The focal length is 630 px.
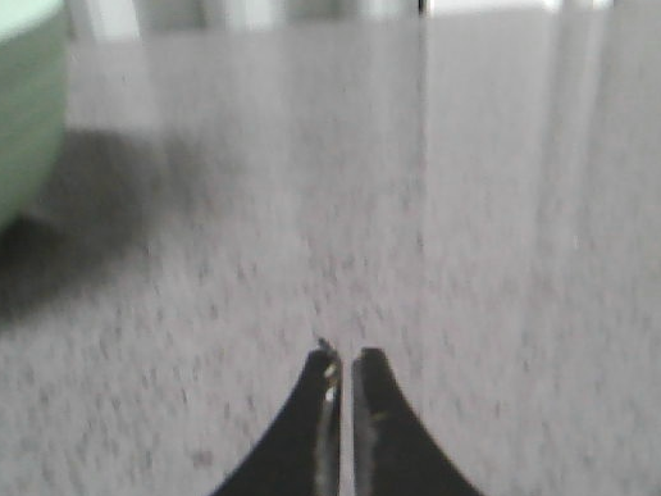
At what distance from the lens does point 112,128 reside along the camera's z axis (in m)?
0.40

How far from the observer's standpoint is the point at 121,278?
0.846ft

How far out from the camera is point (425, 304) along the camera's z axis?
0.765 ft

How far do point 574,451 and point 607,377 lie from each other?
34 mm

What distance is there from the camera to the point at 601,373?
0.20 meters

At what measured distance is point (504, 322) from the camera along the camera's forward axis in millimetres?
222

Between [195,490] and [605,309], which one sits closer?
[195,490]

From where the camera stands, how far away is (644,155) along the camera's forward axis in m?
0.33

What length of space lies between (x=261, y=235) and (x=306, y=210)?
2.8cm

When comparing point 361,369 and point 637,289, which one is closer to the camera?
point 361,369

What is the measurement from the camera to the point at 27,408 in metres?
0.20

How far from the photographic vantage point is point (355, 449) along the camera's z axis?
0.303 ft

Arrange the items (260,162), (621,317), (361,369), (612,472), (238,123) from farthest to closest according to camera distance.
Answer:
1. (238,123)
2. (260,162)
3. (621,317)
4. (612,472)
5. (361,369)

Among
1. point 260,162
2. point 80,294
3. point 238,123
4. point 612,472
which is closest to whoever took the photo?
point 612,472

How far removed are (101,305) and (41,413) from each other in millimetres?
53

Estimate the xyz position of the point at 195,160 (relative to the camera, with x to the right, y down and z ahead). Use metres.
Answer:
(-0.076, -0.049, 0.351)

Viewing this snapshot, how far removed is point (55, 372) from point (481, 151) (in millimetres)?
235

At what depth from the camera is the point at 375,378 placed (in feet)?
0.33

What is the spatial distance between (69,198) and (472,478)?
243 mm

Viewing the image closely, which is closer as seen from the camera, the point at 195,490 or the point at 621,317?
the point at 195,490

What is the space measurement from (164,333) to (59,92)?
109 mm

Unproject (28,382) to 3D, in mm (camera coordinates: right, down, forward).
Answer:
(-99, 44, 211)

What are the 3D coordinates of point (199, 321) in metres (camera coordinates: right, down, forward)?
(-0.048, 0.027, 0.232)
